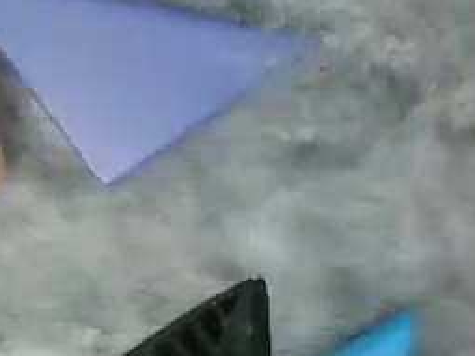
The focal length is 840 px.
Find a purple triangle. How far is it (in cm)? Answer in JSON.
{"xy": [127, 75], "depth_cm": 15.1}
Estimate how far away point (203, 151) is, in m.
0.161
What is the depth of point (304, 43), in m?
0.155
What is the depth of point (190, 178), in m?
0.162
